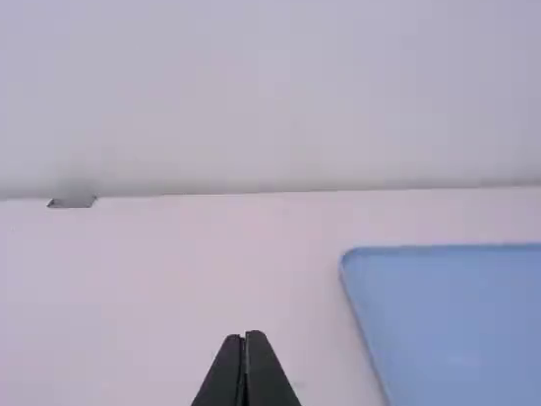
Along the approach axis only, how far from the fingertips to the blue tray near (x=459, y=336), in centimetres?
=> 18.9
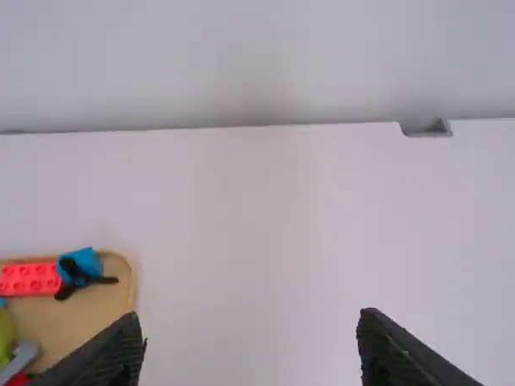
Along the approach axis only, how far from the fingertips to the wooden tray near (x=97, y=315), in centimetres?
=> 16.4
